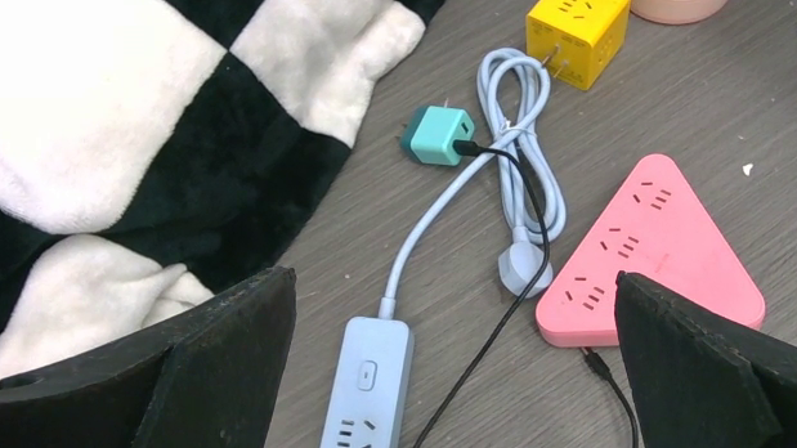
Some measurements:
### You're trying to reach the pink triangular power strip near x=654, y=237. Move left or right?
The pink triangular power strip near x=654, y=237 is positioned to the gripper's right.

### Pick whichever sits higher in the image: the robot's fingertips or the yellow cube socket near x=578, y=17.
In the image, the yellow cube socket near x=578, y=17 appears higher than the robot's fingertips.

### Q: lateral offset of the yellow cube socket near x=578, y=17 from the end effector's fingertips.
The side-to-side move that centers the gripper on the yellow cube socket near x=578, y=17 is 89 mm to the right.

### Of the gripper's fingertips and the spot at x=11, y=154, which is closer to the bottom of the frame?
The gripper's fingertips are nearer the bottom of the frame than the spot at x=11, y=154.

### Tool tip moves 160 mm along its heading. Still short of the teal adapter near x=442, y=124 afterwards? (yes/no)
yes

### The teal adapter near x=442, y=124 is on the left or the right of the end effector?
To bring the tool in line with the teal adapter near x=442, y=124, nudge it left.

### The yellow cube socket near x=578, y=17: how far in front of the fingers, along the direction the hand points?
In the pointing direction, the distance still to close between the jaws and the yellow cube socket near x=578, y=17 is 298 mm.

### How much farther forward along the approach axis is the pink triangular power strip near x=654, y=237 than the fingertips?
The axial distance from the jaws to the pink triangular power strip near x=654, y=237 is 137 mm.

